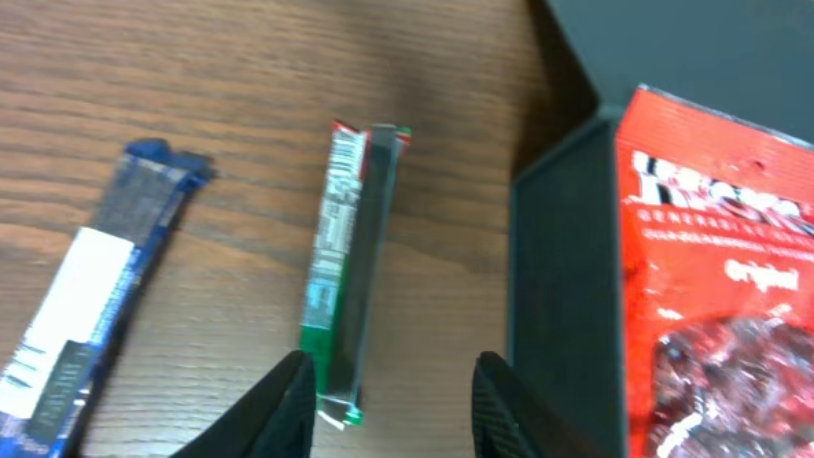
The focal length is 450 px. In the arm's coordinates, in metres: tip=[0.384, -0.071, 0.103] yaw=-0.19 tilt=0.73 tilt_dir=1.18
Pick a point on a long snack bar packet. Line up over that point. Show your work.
Long snack bar packet: at (50, 381)
Going straight down, the gripper lands at: (348, 355)
Gap right in the image ≈ -0.110 m
Gap up in the image ≈ -0.010 m
Image right, in the arm's axes = (cos(yaw), sin(yaw)) = (cos(-0.19), sin(-0.19)) = (0.982, -0.189)
Image up, in the arm's axes = (-sin(yaw), cos(yaw)) = (0.189, 0.982)
Move = gap right · image right + gap up · image up = -0.110 · (0.982, -0.189) + (-0.010) · (0.189, 0.982) = (-0.110, 0.011) m
New position = tip + move = (0.384, -0.071) + (-0.110, 0.011) = (0.274, -0.060) m
Distance to move = √((-0.110)² + 0.011²) = 0.111 m
Lined up to begin with (within 0.02 m)? 0.111 ≥ 0.02, so no
